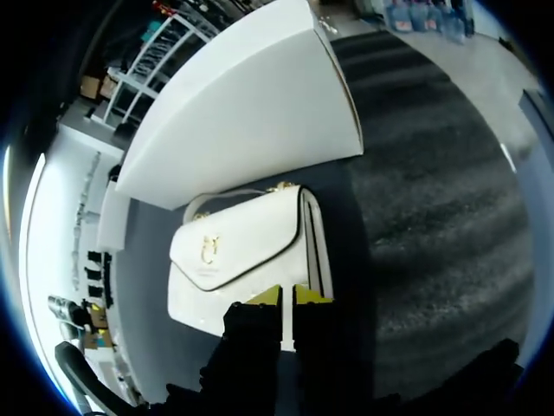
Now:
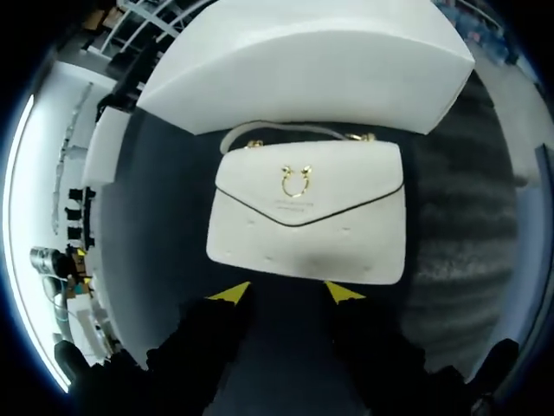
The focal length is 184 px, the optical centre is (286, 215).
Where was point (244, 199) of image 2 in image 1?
[183, 268]
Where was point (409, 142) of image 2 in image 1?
[344, 171]
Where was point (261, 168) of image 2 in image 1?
[193, 240]
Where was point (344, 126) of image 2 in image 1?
[278, 178]
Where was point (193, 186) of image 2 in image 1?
hidden
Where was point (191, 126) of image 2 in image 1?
[165, 203]
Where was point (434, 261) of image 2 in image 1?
[401, 309]
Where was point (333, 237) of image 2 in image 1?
[240, 300]
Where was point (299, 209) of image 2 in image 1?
[211, 275]
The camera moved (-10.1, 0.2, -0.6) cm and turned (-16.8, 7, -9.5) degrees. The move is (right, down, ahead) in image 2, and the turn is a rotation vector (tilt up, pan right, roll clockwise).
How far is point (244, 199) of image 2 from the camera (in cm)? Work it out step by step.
Same point in image 1: (183, 268)
Lens distortion: too large to triangulate
Depth by eye: about 17.4 cm
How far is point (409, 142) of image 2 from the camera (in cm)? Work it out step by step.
Same point in image 1: (344, 171)
Lens distortion: too large to triangulate
Depth by eye: about 17.7 cm
